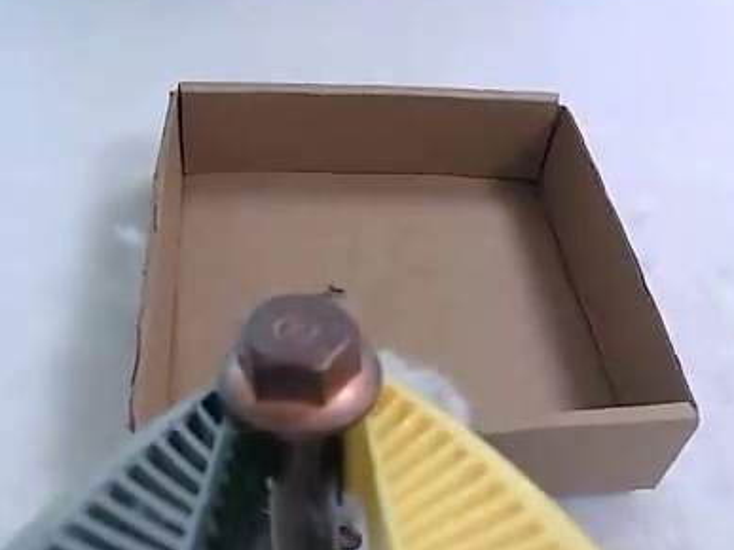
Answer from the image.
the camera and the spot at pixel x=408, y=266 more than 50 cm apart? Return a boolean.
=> false
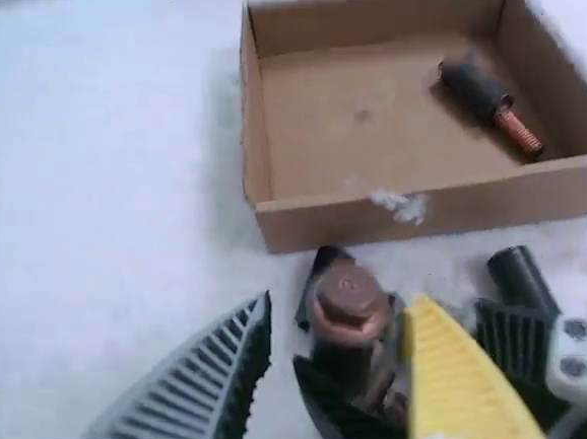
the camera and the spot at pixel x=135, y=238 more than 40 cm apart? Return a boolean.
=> false
